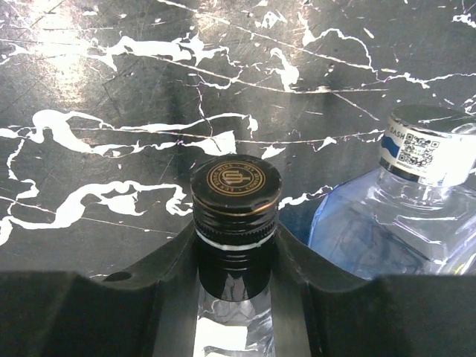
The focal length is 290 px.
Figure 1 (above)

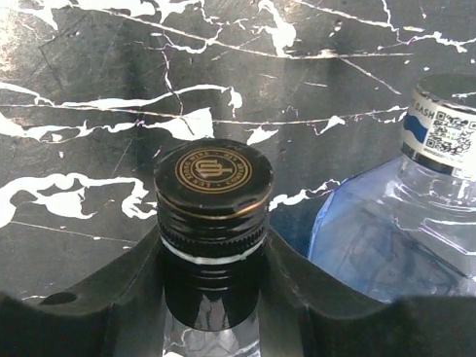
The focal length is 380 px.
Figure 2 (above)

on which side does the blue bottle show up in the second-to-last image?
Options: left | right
right
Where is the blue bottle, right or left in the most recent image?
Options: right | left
right
